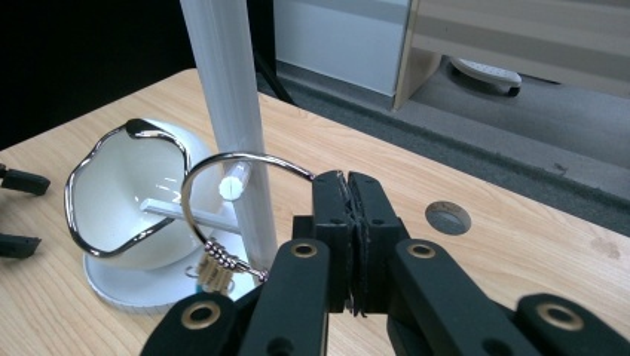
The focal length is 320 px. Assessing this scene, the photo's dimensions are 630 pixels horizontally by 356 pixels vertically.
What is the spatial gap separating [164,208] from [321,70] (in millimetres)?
1705

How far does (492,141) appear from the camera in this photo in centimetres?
144.6

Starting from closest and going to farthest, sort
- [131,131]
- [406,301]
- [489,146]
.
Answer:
1. [406,301]
2. [131,131]
3. [489,146]

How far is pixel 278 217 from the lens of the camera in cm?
36.3

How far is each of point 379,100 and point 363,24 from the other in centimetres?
36.9

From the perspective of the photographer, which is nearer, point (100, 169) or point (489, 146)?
point (100, 169)

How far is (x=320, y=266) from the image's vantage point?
0.066 meters

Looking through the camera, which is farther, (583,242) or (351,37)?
(351,37)

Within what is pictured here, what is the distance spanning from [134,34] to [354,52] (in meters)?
0.947

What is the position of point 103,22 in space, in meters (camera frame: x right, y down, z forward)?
(-0.700, -0.520, 1.064)

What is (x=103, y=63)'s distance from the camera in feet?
3.647

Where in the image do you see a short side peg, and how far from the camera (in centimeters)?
[234,184], 9.3 centimeters

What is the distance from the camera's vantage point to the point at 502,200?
380mm

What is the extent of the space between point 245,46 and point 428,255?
8.8 centimetres

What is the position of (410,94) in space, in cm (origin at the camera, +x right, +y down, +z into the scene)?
(51.7, -45.1, 171.0)

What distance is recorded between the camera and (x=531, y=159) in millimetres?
1356

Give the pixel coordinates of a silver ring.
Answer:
(223, 159)

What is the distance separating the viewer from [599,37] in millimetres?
1051

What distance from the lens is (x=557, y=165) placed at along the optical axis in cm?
133.0
